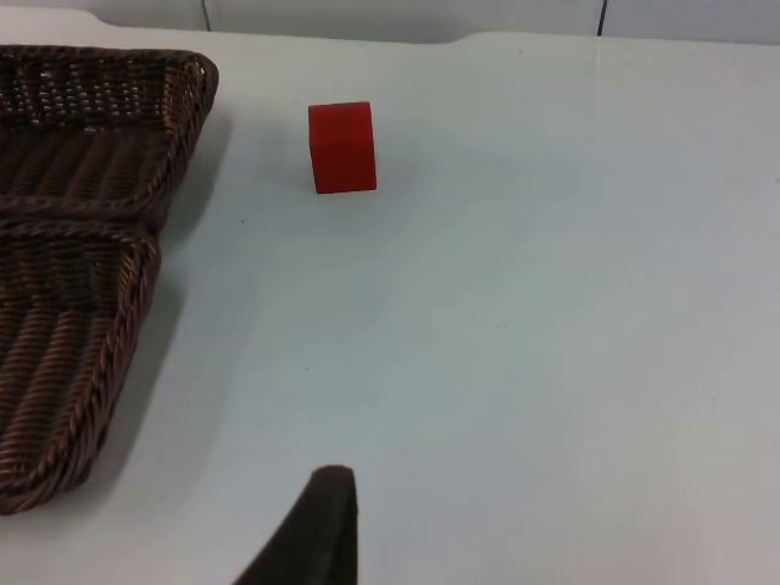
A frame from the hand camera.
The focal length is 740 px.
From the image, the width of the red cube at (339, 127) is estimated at 47mm.
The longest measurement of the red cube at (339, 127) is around 67mm.
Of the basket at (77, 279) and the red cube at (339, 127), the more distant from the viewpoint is the red cube.
